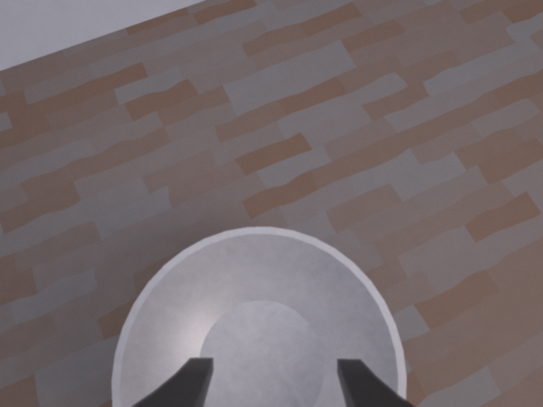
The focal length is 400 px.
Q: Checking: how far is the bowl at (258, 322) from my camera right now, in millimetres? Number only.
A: 183
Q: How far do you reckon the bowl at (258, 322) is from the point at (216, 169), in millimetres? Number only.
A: 84
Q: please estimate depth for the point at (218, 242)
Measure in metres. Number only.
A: 0.163
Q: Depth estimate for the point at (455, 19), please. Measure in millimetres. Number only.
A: 256
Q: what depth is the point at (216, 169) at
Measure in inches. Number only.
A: 8.5
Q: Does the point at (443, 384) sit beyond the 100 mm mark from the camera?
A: Yes.
